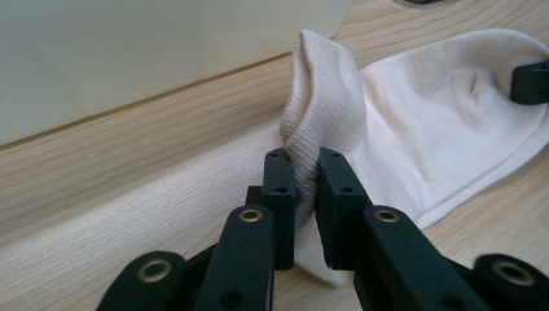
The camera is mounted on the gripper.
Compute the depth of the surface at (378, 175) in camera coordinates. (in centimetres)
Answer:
12.4
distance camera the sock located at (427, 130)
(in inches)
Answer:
6.1
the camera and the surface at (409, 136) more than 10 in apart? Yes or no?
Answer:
No.
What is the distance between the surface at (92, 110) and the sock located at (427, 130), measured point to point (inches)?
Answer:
6.7
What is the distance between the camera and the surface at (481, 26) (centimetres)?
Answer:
23.6
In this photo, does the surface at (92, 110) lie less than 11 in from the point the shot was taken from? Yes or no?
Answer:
Yes.
